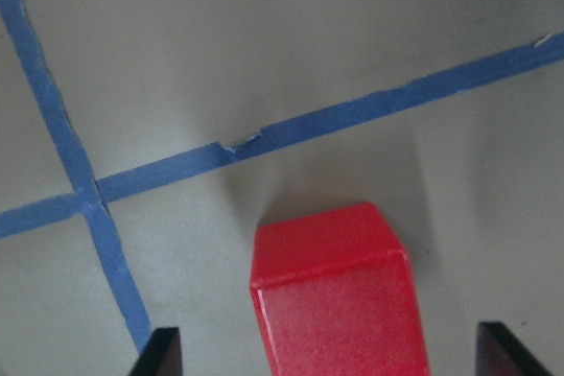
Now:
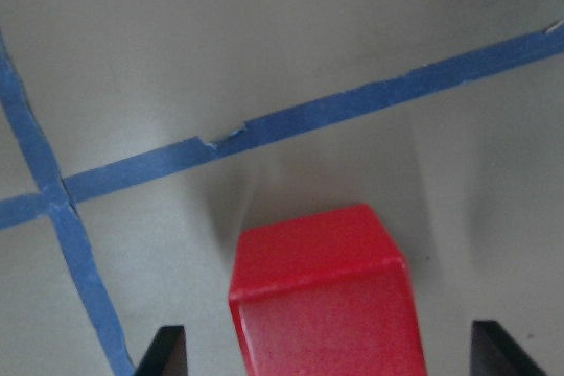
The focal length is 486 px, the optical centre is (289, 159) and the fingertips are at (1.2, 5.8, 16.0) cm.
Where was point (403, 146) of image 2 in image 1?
[405, 150]
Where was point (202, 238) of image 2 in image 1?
[222, 234]
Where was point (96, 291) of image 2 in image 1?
[125, 283]
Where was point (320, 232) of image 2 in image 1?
[330, 227]
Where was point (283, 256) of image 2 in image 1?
[297, 249]
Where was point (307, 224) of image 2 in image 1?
[318, 220]
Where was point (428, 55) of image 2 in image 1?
[427, 67]
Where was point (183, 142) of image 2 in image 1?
[205, 147]
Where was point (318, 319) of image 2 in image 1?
[329, 304]
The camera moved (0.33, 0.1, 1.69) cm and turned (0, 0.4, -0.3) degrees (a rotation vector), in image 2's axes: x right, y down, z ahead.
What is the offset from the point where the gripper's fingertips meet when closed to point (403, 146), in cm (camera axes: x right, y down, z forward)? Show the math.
Match in image 1: (405, 150)
Lens distortion: small
With the camera's turn undone = (405, 150) rotated by (0, -0.4, 0.3) degrees = (401, 151)
Shift in y = 151 - 146 = 5 px, too small to triangulate
Depth by eye ~ 17.0 cm
Right of the camera = (x - centre x) * depth / focal length = (403 - 289) * 17.0 / 486 = 4.0 cm
Down from the camera = (y - centre y) * depth / focal length = (146 - 159) * 17.0 / 486 = -0.5 cm
Offset = (right, down, depth) - fingertips = (4.0, -0.5, 17.0) - (1.2, 5.8, 16.0) = (2.8, -6.3, 1.0) cm
Would the fingertips close on that exact spot? no
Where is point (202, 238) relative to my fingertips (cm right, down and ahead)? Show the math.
Match in image 1: (222, 234)
Lens distortion: small
With the camera's turn undone = (222, 234) rotated by (0, -0.4, 0.3) degrees = (218, 234)
Shift in x = 218 - 202 = 16 px
Pixels from centre = 218 - 289 = -71 px
Depth = (focal length * move right - pixels from centre * move ahead) / shift = (486 * 0.33 - (-71) * 1.69) / 16 = (160.38 - (-119.99)) / 16 = 280.37 / 16 = 17.5 cm
Right of the camera = (x - centre x) * depth / focal length = (202 - 289) * 17.5 / 486 = -3.1 cm
Down from the camera = (y - centre y) * depth / focal length = (238 - 159) * 17.5 / 486 = 2.8 cm
Offset = (right, down, depth) - fingertips = (-3.1, 2.8, 17.5) - (1.2, 5.8, 16.0) = (-4.3, -3.0, 1.5) cm
Would the fingertips close on that exact spot? no
